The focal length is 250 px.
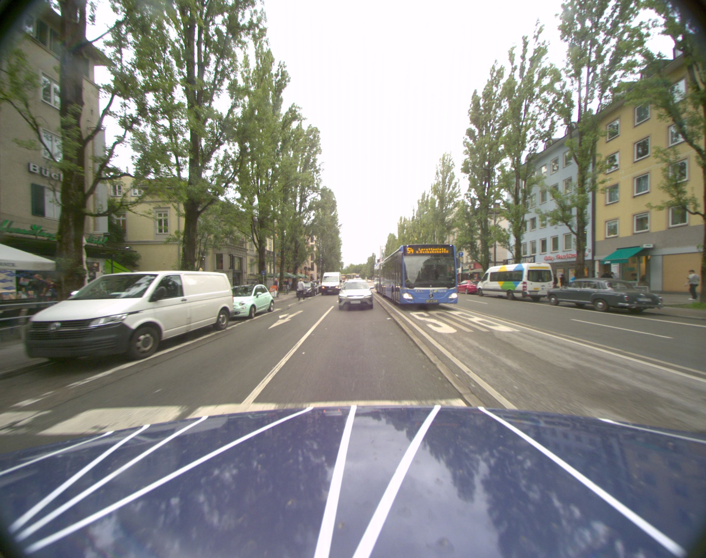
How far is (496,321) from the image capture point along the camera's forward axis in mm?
8641

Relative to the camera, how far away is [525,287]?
1602 cm

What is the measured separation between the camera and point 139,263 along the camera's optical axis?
24.7 m

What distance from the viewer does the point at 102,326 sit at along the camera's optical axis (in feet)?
15.4

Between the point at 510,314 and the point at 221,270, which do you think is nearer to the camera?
the point at 510,314

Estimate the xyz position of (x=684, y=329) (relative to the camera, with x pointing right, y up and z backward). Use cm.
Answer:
(1046, -152, -786)

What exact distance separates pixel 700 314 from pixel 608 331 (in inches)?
271

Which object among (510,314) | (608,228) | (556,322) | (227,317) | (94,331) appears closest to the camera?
(94,331)

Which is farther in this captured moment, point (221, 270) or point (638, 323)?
point (221, 270)

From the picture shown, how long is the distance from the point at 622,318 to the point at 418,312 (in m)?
8.07

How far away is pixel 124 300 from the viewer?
5347mm

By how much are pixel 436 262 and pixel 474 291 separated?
1542cm

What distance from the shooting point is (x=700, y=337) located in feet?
22.3

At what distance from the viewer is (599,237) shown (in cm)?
2283

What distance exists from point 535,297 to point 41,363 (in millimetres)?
20577

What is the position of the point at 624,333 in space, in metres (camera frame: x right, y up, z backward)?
(8.06, -1.52, -7.38)

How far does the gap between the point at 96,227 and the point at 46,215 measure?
81.2 inches

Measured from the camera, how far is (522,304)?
1550cm

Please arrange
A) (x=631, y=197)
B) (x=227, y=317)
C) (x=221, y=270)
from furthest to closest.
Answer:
(x=221, y=270) → (x=631, y=197) → (x=227, y=317)

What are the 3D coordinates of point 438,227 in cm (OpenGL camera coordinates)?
(1541, 999, -4557)

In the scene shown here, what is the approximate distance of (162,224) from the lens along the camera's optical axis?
24701 millimetres

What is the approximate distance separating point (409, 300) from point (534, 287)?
10.4 m
